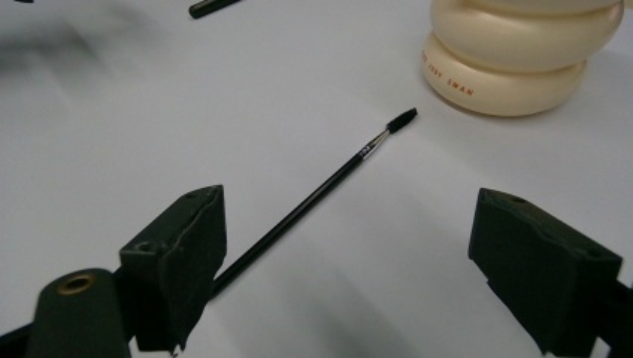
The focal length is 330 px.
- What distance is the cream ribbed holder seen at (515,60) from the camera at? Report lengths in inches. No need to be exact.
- 7 in.
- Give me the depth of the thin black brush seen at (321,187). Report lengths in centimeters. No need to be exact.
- 18 cm.
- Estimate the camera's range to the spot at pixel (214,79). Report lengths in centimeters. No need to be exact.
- 27 cm.
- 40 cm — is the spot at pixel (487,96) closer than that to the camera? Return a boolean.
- True
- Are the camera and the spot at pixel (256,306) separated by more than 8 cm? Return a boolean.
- True
